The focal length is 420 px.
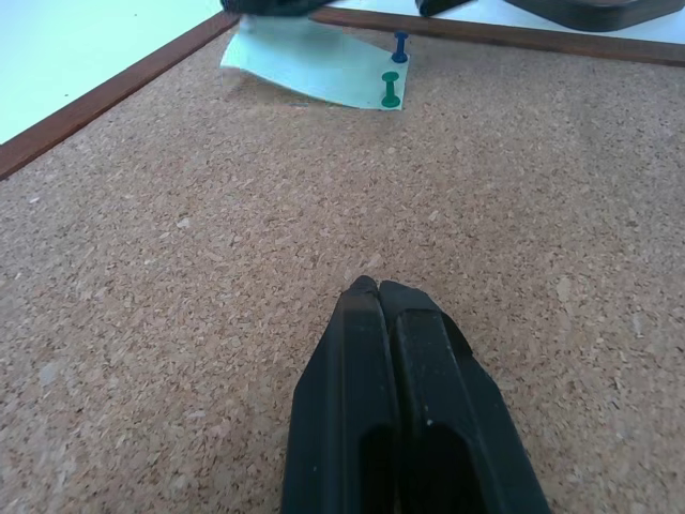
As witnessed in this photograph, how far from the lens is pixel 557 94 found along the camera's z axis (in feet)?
0.574

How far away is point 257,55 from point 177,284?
5.28 inches

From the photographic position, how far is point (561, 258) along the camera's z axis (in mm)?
118

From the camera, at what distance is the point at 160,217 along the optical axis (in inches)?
5.44

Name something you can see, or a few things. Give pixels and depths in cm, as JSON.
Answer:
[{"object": "green note", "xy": [320, 66], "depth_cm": 20.1}]

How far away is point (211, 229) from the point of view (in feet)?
0.436

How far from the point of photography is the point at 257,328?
109 millimetres

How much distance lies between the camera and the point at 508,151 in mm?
151

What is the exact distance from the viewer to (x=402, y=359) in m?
0.068

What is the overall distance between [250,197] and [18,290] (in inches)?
2.89

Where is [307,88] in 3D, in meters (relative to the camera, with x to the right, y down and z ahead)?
(-0.016, -0.078, 0.188)

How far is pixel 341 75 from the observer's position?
19.5 cm

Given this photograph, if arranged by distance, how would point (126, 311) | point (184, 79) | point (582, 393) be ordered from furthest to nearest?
point (184, 79), point (126, 311), point (582, 393)

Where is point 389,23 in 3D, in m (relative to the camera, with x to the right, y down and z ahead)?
(0.025, -0.132, 0.231)

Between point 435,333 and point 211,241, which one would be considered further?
point 211,241

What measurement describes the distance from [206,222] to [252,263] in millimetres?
26

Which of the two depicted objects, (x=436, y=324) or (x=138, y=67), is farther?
(x=138, y=67)

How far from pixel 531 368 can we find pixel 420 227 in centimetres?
5.1
